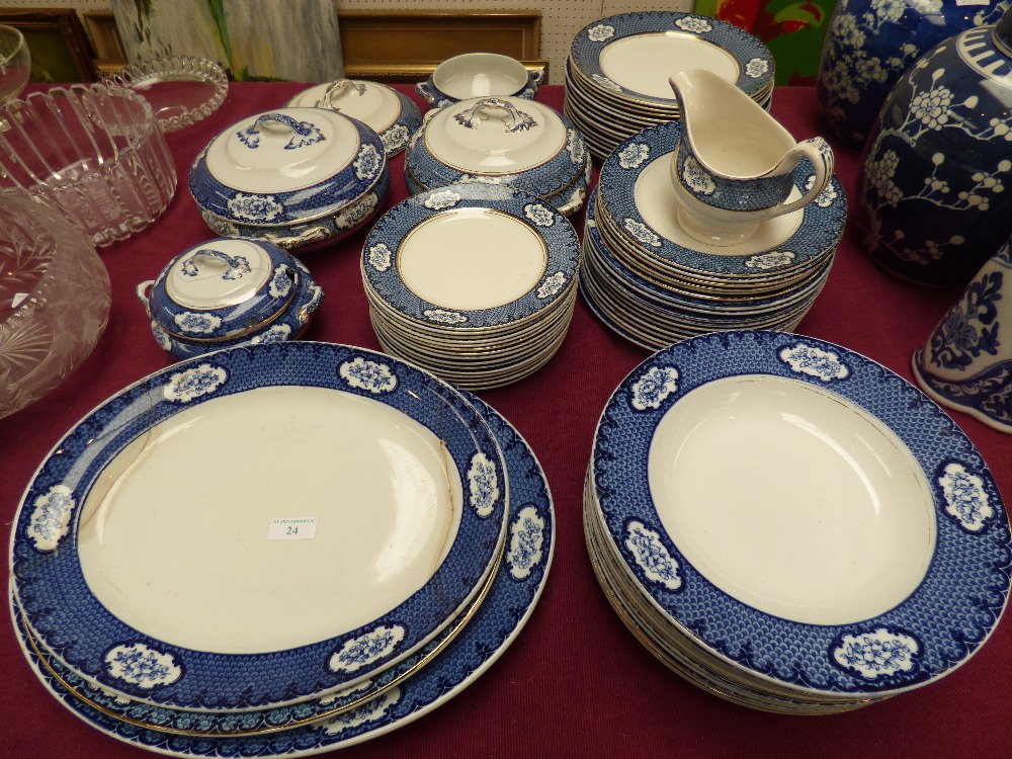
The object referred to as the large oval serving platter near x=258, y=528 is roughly 36.4 centimeters long.
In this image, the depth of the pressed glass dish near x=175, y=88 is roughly 110.3 centimeters.
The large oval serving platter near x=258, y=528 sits 61.1 centimeters from the camera.
